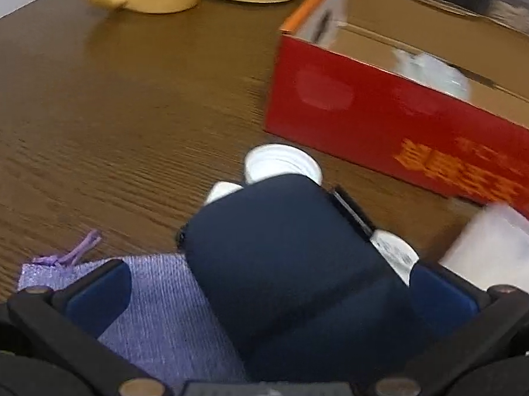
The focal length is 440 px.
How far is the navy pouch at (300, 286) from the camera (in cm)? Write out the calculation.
True size ≈ 6.8 cm
Endpoints: (223, 329), (373, 247)
Apparent size = √((373 − 223)² + (329 − 247)²) = 171 px
Distance from the camera = focal length × true size ÷ apparent size = 440 × 6.8 ÷ 171 = 17.5 cm
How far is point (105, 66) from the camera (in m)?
0.318
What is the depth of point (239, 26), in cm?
41.5
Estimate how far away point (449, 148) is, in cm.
24.4
